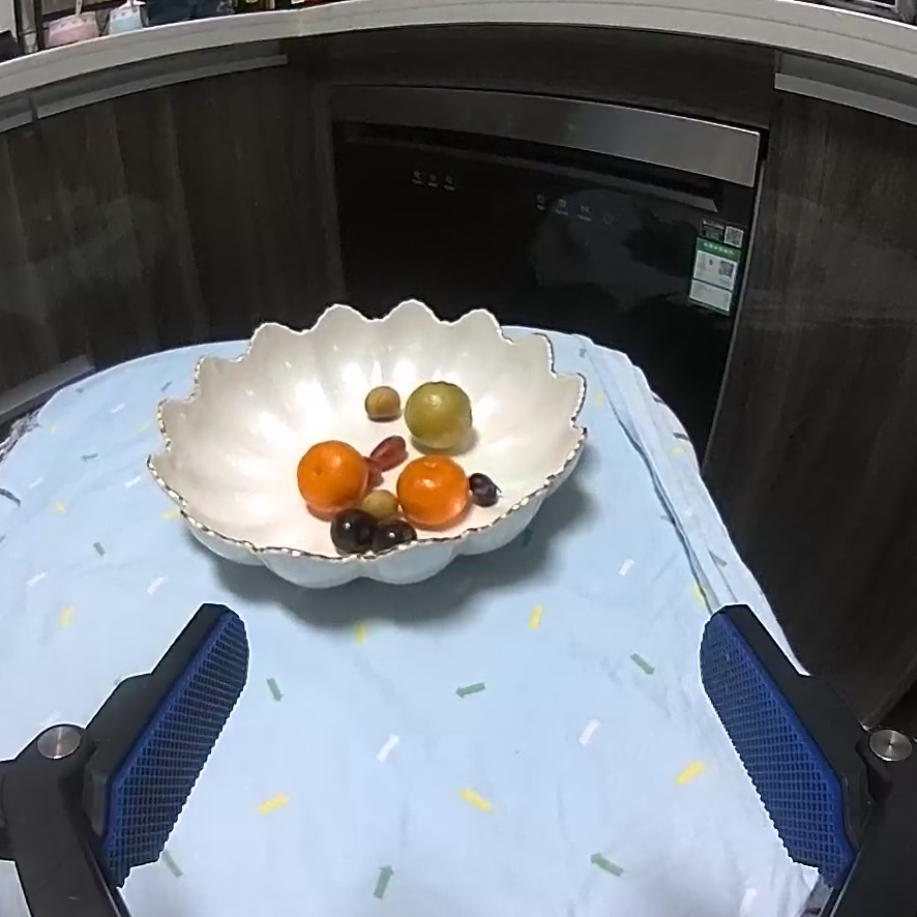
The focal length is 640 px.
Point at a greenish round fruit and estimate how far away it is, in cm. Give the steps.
Position in the image: (436, 415)
Endpoints: (404, 418), (472, 418)
Apparent size = 472 − 404 = 68 px
True size ≈ 4.7 cm
Distance from the camera = focal length × true size ÷ apparent size = 640 × 4.7 ÷ 68 = 44.2 cm
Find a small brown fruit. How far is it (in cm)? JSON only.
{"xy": [382, 402], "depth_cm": 47.9}
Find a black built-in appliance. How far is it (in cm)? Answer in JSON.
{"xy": [546, 213], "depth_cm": 64.4}
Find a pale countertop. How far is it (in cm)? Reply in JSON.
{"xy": [465, 11], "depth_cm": 54.7}
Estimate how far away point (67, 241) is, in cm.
63.2
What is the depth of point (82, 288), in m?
0.67
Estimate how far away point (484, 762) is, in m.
0.27
